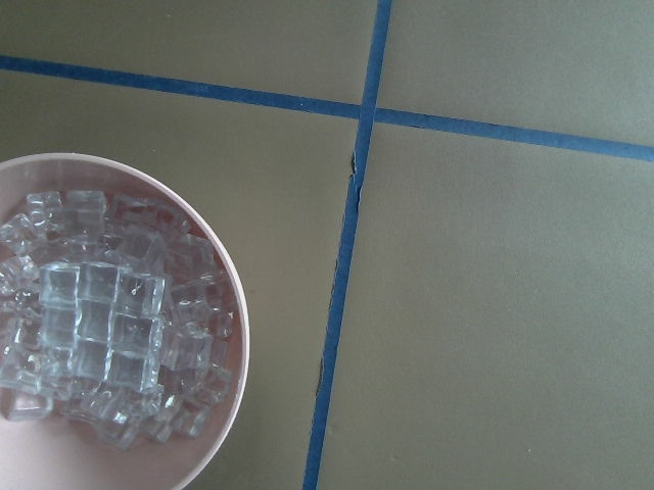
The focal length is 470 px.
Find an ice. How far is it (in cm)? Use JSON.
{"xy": [16, 232], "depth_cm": 29.8}
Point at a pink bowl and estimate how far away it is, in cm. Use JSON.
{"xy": [53, 453], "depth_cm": 30.1}
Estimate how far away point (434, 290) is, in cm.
34.2
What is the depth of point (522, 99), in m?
0.335
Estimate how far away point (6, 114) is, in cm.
34.7
